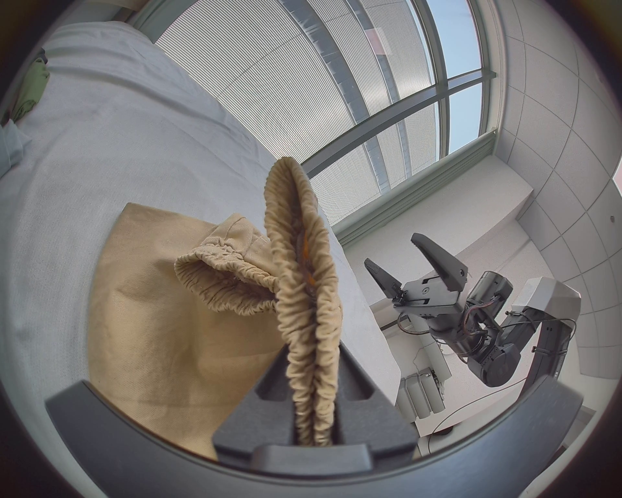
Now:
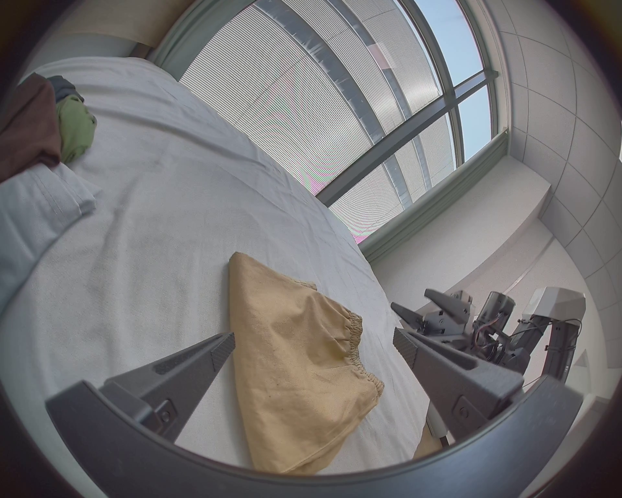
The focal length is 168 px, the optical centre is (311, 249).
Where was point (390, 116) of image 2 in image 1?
[378, 102]
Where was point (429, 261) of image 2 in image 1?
[402, 250]
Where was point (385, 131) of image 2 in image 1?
[370, 114]
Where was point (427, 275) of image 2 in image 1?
[398, 264]
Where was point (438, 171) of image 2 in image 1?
[420, 161]
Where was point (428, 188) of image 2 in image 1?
[408, 176]
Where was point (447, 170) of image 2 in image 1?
[429, 160]
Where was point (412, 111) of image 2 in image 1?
[401, 97]
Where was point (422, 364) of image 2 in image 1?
on the gripper
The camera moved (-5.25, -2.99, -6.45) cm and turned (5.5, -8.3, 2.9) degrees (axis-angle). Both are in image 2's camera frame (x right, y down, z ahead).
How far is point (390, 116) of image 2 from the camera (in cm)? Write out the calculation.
Same point in image 1: (378, 102)
Lens distortion: too large to triangulate
Depth ≈ 106.5 cm
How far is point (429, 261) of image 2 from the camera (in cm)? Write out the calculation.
Same point in image 1: (402, 250)
Lens distortion: too large to triangulate
Depth ≈ 166.0 cm
